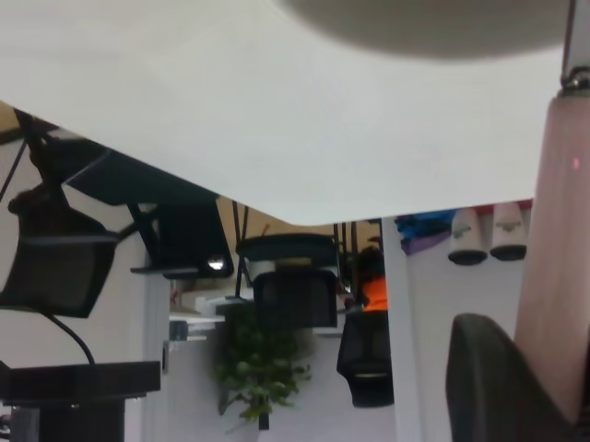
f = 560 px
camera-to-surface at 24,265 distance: 4.7 feet.
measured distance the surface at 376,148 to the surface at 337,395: 10.9 feet.
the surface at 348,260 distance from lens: 8.1 feet.
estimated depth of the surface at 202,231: 5.5 feet.
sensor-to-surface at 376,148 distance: 1.3 feet.
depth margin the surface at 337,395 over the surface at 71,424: 10.1 feet.
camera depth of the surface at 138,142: 1.2 feet.
